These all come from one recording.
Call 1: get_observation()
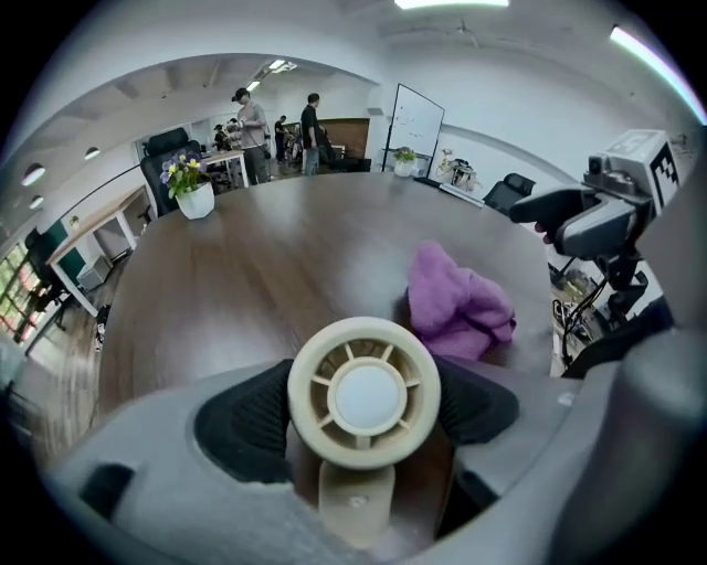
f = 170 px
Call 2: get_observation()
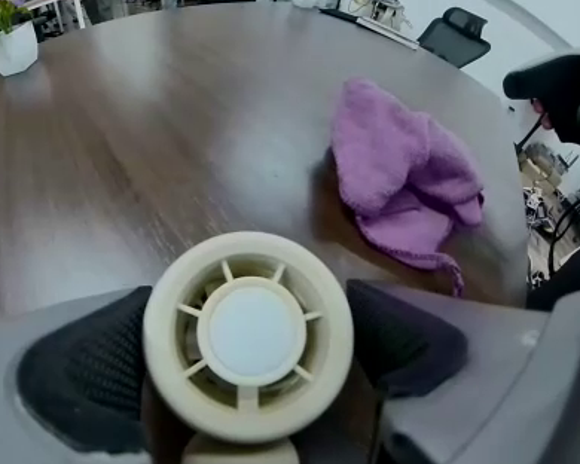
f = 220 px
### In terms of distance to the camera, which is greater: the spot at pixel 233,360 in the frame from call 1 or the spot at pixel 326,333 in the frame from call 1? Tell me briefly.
The spot at pixel 233,360 in the frame from call 1 is farther.

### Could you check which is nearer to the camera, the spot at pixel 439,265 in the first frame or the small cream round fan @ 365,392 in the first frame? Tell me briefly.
I'd say the small cream round fan @ 365,392 in the first frame.

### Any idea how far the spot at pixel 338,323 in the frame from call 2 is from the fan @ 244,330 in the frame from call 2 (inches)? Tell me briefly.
They're about 1.4 in apart.

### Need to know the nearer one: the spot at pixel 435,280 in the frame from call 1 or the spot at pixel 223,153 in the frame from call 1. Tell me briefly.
The spot at pixel 435,280 in the frame from call 1 sits closer.

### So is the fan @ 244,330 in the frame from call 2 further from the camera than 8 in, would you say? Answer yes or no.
No.

